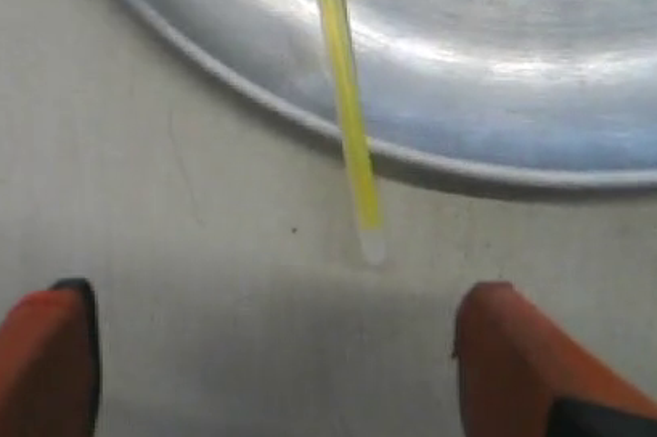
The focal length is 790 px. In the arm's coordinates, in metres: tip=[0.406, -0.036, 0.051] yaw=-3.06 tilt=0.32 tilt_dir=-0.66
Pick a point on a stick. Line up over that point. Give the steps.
Stick: pixel (328, 16)
Spot straight below the gripper: (345, 230)
Offset right in the image: about -0.004 m
Offset up in the image: about 0.047 m
Image right, in the arm's axes = (cos(yaw), sin(yaw)) = (cos(-3.06), sin(-3.06)) = (-0.997, -0.082)
Image up, in the arm's axes = (-sin(yaw), cos(yaw)) = (0.082, -0.997)
Move = offset right * image right + offset up * image up = -0.004 * (-0.997, -0.082) + 0.047 * (0.082, -0.997) = (0.008, -0.047) m
Goal = tip + move = (0.406, -0.036) + (0.008, -0.047) = (0.414, -0.083) m
Distance to move = sqrt(0.008^2 + (-0.047)^2) = 0.048 m
Lined up already (within 0.02 m)? 0.048 >= 0.02, so no
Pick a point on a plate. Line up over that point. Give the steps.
Plate: pixel (534, 16)
Spot straight below the gripper: (345, 230)
Offset right in the image: about 0.038 m
Offset up in the image: about 0.047 m
Image right, in the arm's axes = (cos(yaw), sin(yaw)) = (cos(-3.06), sin(-3.06)) = (-0.997, -0.082)
Image up, in the arm's axes = (-sin(yaw), cos(yaw)) = (0.082, -0.997)
Move = offset right * image right + offset up * image up = 0.038 * (-0.997, -0.082) + 0.047 * (0.082, -0.997) = (-0.034, -0.050) m
Goal = tip + move = (0.406, -0.036) + (-0.034, -0.050) = (0.372, -0.086) m
Distance to move = sqrt((-0.034)^2 + (-0.050)^2) = 0.060 m
Lined up already (within 0.02 m)? 0.060 >= 0.02, so no
